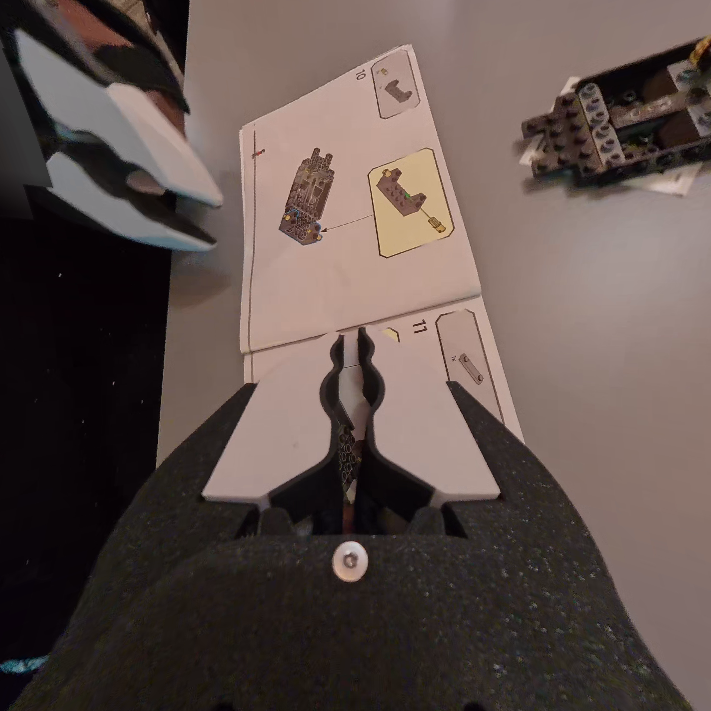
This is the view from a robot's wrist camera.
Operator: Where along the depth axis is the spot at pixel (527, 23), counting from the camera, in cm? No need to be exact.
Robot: approx. 17 cm
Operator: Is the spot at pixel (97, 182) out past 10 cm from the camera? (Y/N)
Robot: Y
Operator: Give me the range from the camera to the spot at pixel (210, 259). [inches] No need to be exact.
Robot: approx. 8 in
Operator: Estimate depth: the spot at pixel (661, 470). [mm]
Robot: approx. 101 mm
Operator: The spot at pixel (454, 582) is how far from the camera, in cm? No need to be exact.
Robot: approx. 5 cm
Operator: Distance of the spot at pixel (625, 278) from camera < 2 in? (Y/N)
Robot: N
